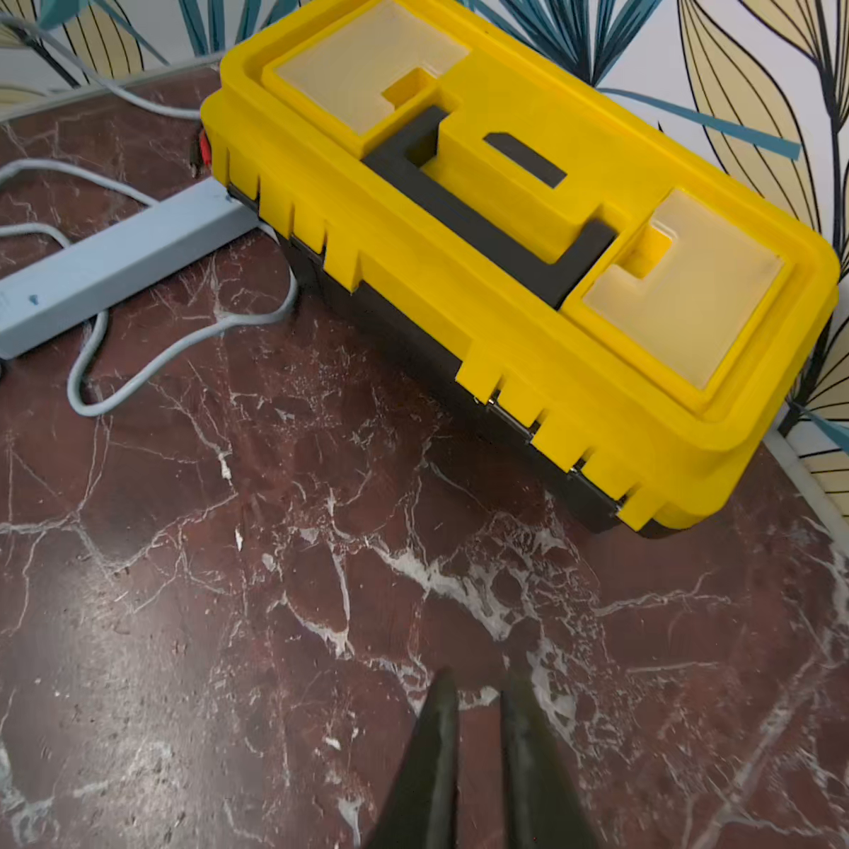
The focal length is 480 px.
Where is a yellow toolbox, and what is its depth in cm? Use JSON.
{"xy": [613, 302], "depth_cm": 22.9}
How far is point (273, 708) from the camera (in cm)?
31.1
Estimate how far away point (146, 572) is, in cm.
33.3
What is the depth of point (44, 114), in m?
0.472
